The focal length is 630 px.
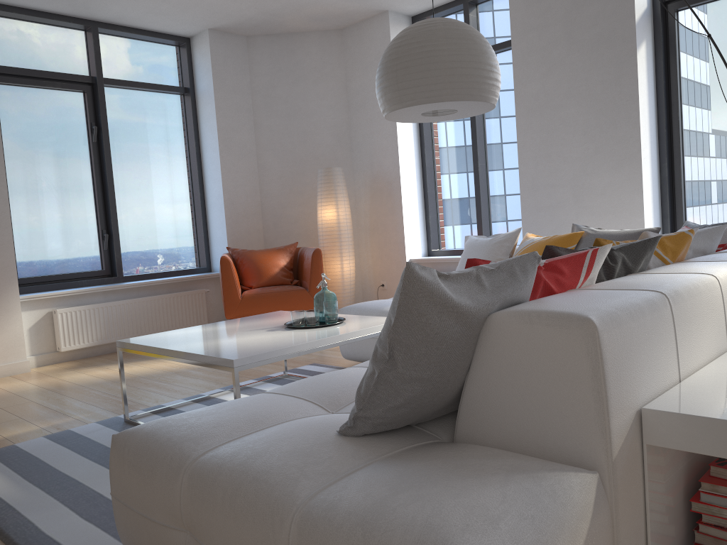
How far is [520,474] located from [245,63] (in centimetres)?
603

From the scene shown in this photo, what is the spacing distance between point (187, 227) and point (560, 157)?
374cm

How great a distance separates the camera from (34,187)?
18.0 ft

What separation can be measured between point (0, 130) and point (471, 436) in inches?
188

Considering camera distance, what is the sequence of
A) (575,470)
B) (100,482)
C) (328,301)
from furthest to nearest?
(328,301), (100,482), (575,470)

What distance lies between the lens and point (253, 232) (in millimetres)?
6539

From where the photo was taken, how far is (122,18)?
5.73 m

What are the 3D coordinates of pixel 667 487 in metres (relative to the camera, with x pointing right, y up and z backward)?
(0.70, -0.50, -1.46)

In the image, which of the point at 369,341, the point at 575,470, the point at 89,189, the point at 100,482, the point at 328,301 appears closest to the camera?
the point at 575,470

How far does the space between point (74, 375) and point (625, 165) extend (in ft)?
14.4

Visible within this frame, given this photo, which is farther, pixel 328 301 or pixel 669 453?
pixel 328 301

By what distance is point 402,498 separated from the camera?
1.15 meters

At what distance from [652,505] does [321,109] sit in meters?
5.71

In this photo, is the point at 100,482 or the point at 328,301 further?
the point at 328,301

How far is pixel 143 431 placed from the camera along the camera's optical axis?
174cm

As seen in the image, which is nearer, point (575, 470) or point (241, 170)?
point (575, 470)

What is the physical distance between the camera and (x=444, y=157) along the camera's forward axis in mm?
6321

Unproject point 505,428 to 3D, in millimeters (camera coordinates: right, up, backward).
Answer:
(325, -359, -1443)

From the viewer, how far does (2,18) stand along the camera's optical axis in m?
5.30

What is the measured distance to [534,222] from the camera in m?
5.18

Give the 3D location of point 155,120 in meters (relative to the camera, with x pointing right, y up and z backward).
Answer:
(-2.08, 1.52, -6.27)

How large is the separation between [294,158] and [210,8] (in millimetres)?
1642

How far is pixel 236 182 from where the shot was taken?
21.0 ft
